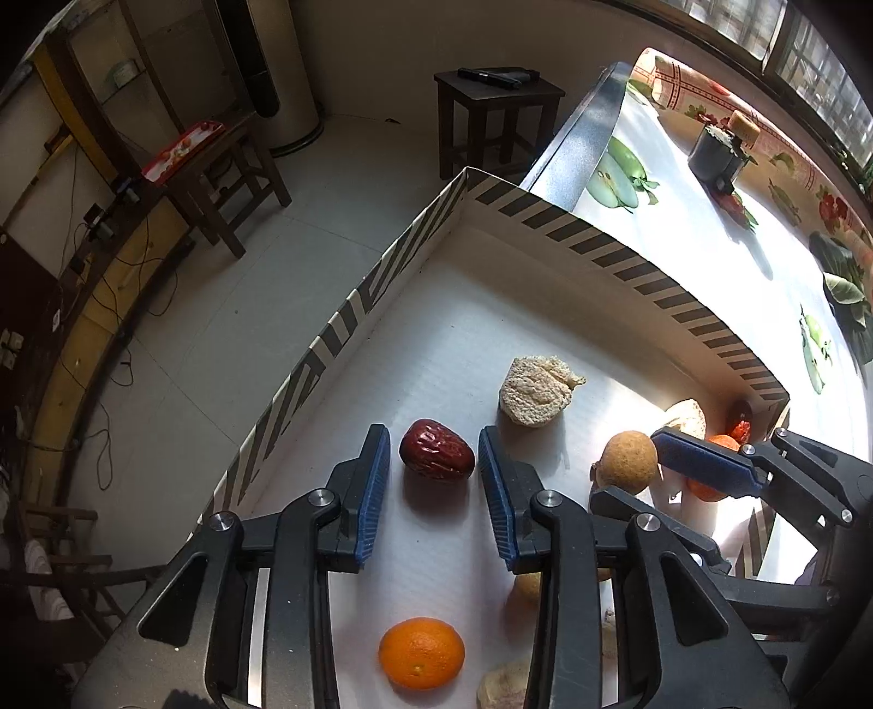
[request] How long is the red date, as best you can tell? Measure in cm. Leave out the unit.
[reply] 2.8
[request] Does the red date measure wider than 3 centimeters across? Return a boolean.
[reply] false
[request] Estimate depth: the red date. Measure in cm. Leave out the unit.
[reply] 11.1
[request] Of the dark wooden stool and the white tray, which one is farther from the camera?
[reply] dark wooden stool
